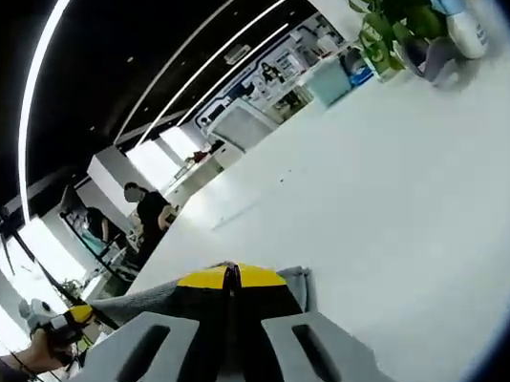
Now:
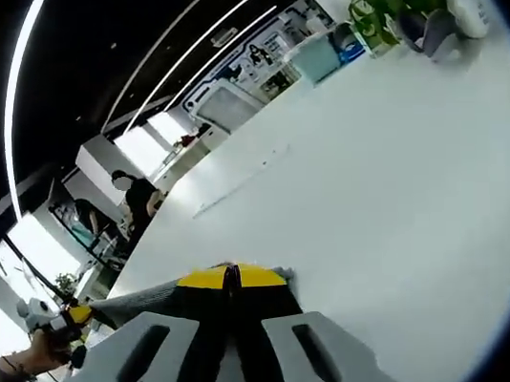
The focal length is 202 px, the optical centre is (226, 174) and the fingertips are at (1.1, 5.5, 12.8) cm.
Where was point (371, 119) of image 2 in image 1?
[377, 142]
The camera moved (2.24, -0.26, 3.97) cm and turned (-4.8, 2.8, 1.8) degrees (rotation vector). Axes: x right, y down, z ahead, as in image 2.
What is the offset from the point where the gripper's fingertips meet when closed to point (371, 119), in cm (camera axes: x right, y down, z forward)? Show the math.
Match in image 1: (377, 142)
Lens distortion: too large to triangulate
Depth ≈ 23.2 cm
Right of the camera ≈ 21.3 cm
Down from the camera ≈ -8.0 cm
From the fingertips = (right, down, depth) - fingertips = (21.3, -8.0, 23.2) - (1.1, 5.5, 12.8) = (20.2, -13.5, 10.4) cm
Between the fingers? no
